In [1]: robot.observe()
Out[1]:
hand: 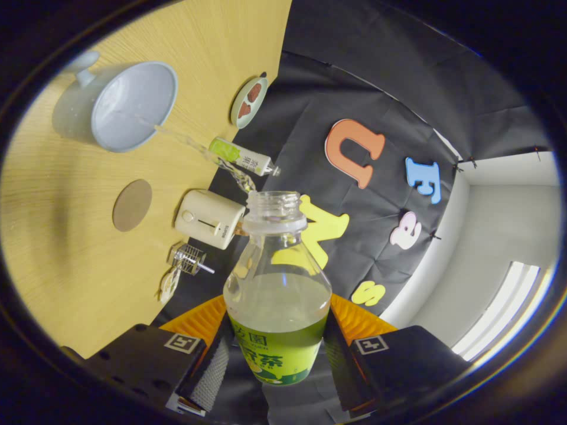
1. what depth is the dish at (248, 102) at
It's 0.526 meters away.
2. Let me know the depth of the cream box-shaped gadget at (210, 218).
0.472 meters from the camera.
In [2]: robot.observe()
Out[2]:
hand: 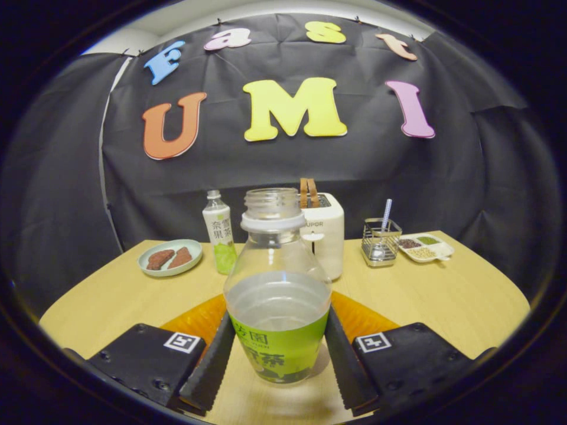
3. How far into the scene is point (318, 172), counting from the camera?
It's roughly 0.590 meters from the lens.
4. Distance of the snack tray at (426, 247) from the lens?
About 0.406 meters from the camera.
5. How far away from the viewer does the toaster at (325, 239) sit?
The depth is 0.326 meters.
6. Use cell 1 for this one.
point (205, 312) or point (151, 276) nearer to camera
Should be point (205, 312).
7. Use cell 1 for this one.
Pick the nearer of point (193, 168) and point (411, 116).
It's point (193, 168).
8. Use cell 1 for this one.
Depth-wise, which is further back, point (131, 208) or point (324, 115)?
Point (324, 115) is more distant.
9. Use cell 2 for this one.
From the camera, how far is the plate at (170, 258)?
Its depth is about 0.473 meters.
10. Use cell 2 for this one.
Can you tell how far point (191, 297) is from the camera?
Looks like 0.320 meters.
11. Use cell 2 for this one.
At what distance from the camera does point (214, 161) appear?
Maybe 0.593 meters.
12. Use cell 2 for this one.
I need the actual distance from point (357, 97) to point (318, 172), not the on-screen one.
0.371 meters
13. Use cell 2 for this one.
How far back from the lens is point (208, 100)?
Maybe 0.541 meters.
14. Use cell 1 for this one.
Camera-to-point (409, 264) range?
It's roughly 1.000 meters from the lens.
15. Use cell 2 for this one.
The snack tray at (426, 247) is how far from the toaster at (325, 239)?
0.335 meters or so.
